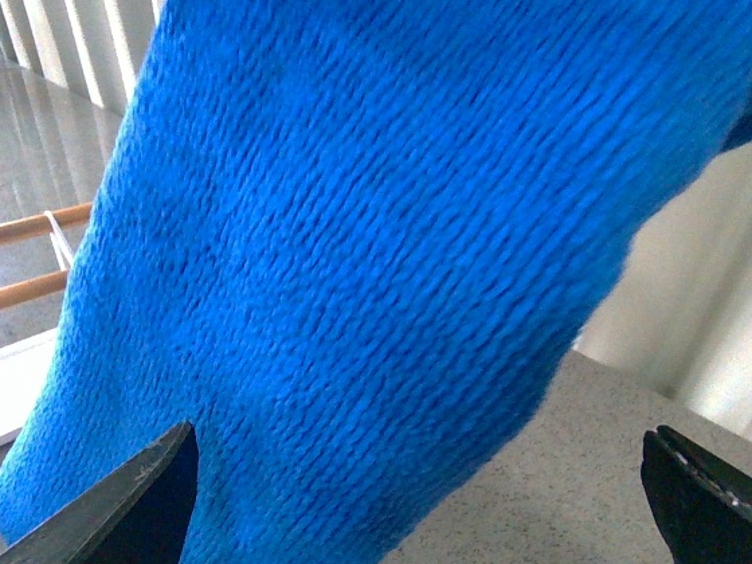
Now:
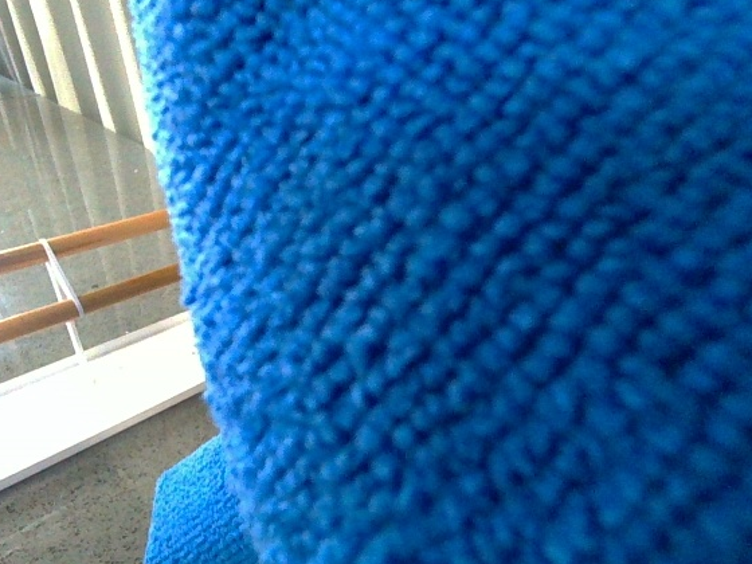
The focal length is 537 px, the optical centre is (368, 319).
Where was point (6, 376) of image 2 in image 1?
[9, 340]
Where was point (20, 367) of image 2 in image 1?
[22, 332]
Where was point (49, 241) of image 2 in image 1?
[53, 213]
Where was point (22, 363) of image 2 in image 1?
[24, 328]
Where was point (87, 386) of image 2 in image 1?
hidden
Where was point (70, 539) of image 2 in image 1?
hidden
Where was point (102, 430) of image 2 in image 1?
hidden
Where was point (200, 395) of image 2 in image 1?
hidden
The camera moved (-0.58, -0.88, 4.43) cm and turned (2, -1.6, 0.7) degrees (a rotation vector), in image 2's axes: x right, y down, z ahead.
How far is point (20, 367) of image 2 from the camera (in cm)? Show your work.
Same point in image 1: (22, 332)
Lens distortion: small
Corrected for the turn = (22, 332) rotated by (-2, 1.6, -0.7) degrees = (43, 354)
Disparity in x = 43 − 20 = 23 px
Pixels from centre = 43 − 368 = -325 px
Depth = (focal length × move right − pixels from centre × move ahead) ÷ disparity = (537 × (-0.58) − (-325) × 4.43) ÷ 23 = (-311.46 − (-1439.75)) ÷ 23 = 1128.29 ÷ 23 = 49.1 cm
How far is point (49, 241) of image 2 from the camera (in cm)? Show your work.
Same point in image 1: (53, 213)
Lens distortion: small
Corrected for the turn = (53, 213) rotated by (-2, 1.6, -0.7) degrees = (74, 238)
Disparity in x = 74 − 49 = 25 px
Pixels from centre = 74 − 368 = -294 px
Depth = (focal length × move right − pixels from centre × move ahead) ÷ disparity = (537 × (-0.58) − (-294) × 4.43) ÷ 25 = (-311.46 − (-1302.42)) ÷ 25 = 990.96 ÷ 25 = 39.6 cm
